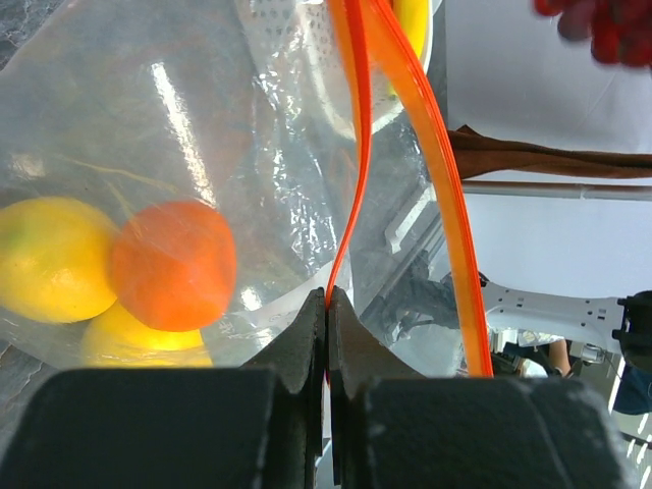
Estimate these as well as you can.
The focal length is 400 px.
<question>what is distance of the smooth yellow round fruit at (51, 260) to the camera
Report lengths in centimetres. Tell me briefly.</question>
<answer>Close to 24.3 cm.</answer>
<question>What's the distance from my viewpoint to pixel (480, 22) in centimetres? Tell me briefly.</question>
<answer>Around 67.8 cm.</answer>
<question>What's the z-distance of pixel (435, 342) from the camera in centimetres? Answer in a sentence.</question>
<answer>That's 97.2 cm.</answer>
